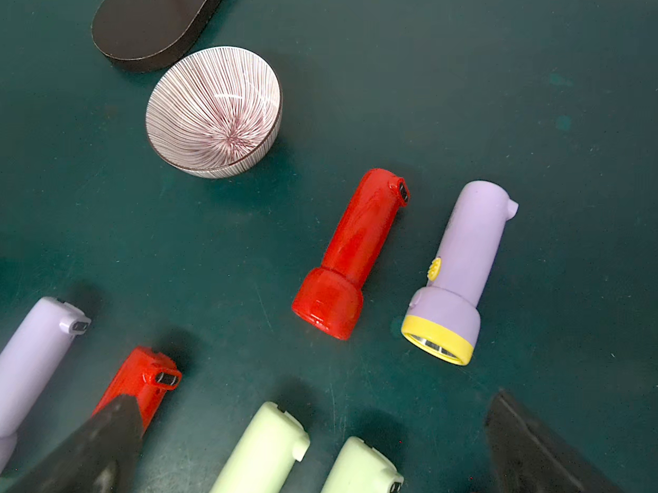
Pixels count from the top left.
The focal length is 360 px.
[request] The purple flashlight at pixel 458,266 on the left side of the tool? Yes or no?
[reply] No
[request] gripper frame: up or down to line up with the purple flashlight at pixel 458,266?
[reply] down
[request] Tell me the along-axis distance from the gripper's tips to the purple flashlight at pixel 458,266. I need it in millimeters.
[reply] 146
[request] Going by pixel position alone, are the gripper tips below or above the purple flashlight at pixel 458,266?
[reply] Below
